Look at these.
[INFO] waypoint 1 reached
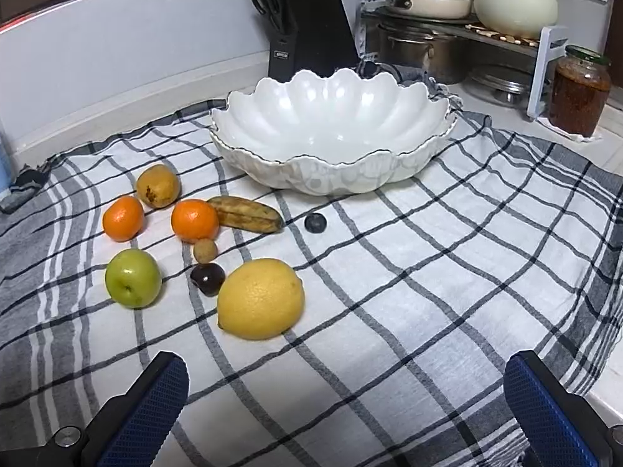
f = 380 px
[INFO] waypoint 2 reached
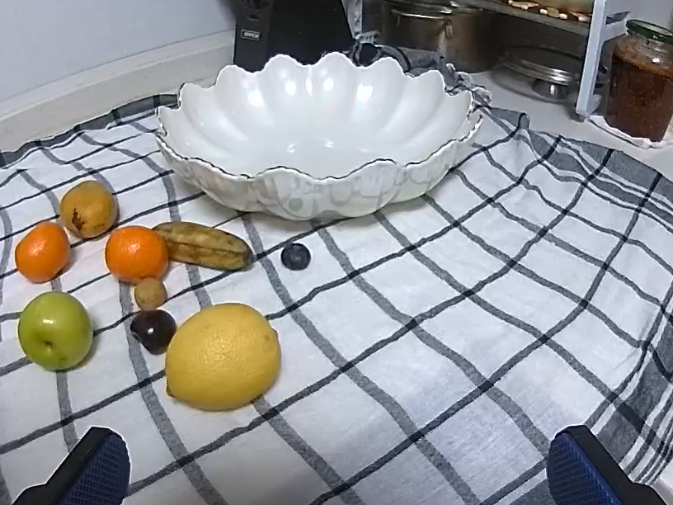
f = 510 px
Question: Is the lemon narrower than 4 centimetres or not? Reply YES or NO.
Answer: NO

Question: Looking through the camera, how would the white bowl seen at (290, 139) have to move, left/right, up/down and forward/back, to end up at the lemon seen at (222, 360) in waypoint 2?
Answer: 0.9 centimetres to the left, 18.3 centimetres down, 26.1 centimetres back

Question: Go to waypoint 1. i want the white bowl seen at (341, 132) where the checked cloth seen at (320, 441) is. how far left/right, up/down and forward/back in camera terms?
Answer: 0.9 centimetres to the left, 27.2 centimetres down, 29.7 centimetres back

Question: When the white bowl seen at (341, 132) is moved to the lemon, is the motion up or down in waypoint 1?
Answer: Down

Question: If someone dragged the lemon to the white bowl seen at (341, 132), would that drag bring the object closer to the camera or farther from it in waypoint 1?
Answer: Farther

